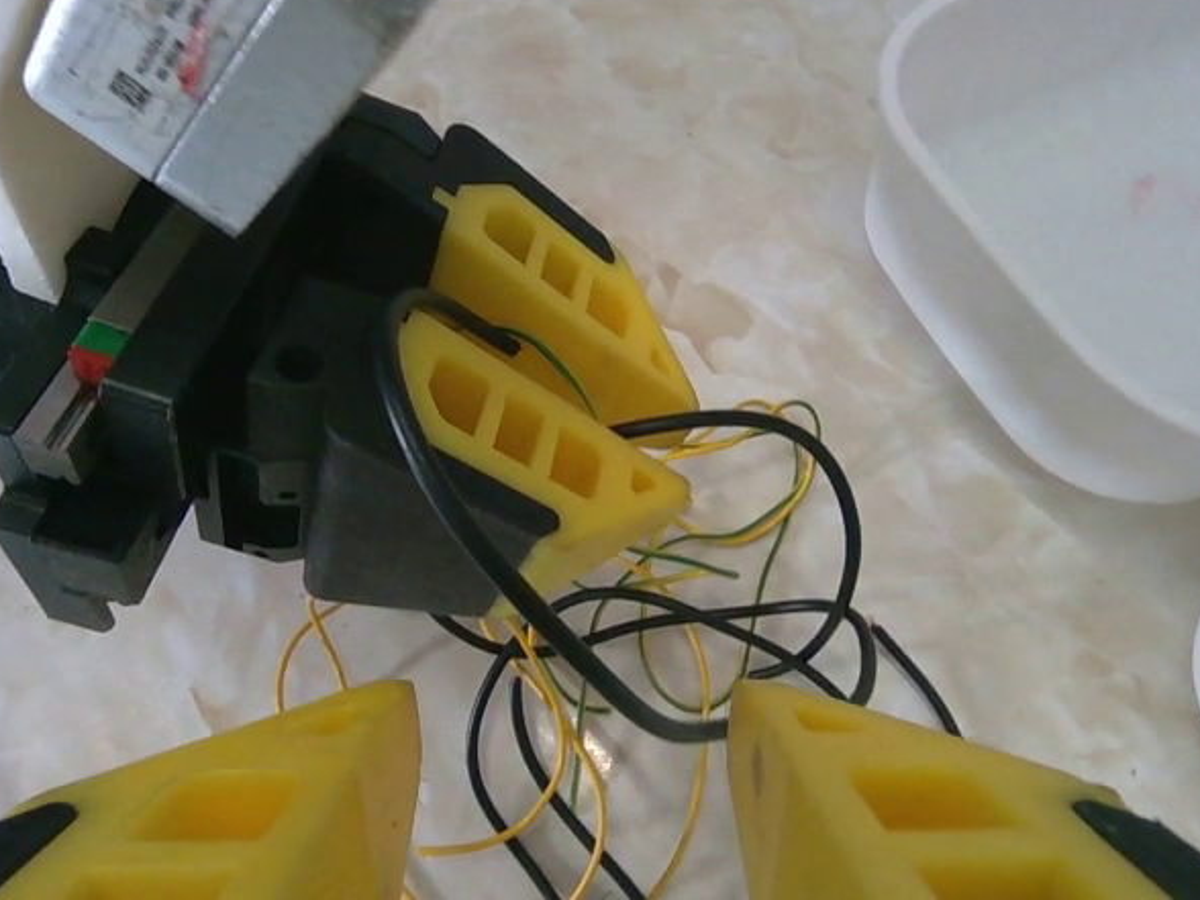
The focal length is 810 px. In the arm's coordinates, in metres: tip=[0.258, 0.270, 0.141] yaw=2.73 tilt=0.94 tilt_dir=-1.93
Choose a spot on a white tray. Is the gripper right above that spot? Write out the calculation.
White tray: pixel (1043, 211)
Where the gripper would land: (610, 789)
Offset right in the image ≈ 0.154 m
Offset up in the image ≈ 0.179 m
Image right, in the arm's axes = (cos(yaw), sin(yaw)) = (cos(2.73), sin(2.73)) = (-0.916, 0.400)
Image up, in the arm's axes = (-sin(yaw), cos(yaw)) = (-0.400, -0.916)
Move = offset right · image right + offset up · image up = 0.154 · (-0.916, 0.400) + 0.179 · (-0.400, -0.916) = (-0.213, -0.102) m
Goal = tip + move = (0.258, 0.270) + (-0.213, -0.102) = (0.045, 0.168) m
Length of the move = √((-0.213)² + (-0.102)²) = 0.236 m
Lined up (within 0.02 m)? 0.236 ≥ 0.02, so no
